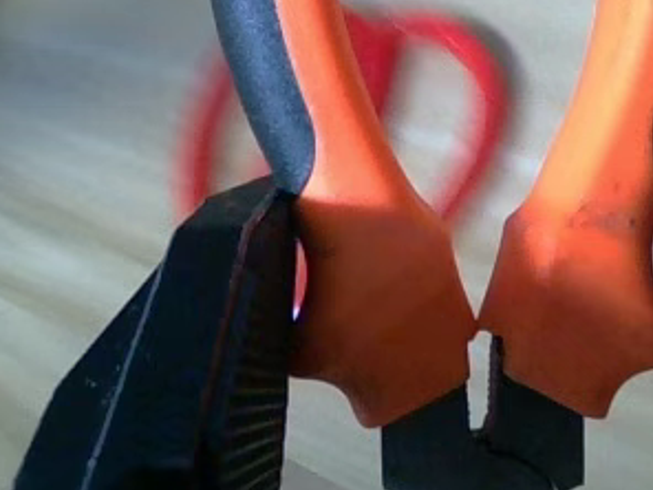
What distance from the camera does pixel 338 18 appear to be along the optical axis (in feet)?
0.281

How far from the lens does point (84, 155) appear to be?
0.299m

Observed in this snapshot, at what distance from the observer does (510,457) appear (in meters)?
0.088

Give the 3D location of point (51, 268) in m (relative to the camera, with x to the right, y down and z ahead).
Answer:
(-0.085, 0.007, 0.282)

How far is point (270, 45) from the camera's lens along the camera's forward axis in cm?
8.5

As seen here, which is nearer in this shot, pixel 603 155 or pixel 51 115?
pixel 603 155

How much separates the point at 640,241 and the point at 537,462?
0.080ft

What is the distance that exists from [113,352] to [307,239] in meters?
0.024

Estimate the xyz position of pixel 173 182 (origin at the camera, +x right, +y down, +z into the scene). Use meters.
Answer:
(-0.047, -0.020, 0.271)

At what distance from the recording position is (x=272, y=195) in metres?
0.087

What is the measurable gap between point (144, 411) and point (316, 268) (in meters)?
0.027

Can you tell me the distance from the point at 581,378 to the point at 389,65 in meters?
0.170

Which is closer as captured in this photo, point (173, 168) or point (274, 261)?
point (274, 261)

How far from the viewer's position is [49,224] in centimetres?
29.2

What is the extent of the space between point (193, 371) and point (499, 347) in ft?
0.121

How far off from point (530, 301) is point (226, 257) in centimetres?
3.1

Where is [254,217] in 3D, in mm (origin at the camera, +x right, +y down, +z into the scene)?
(-7, -3, 82)

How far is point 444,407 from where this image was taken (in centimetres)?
8.9

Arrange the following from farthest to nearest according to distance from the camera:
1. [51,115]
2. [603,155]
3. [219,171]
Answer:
[51,115] > [219,171] > [603,155]

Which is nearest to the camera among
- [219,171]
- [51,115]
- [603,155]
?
[603,155]

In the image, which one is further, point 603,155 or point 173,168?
point 173,168

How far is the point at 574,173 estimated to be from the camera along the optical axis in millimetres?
85

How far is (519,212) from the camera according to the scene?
0.090 m
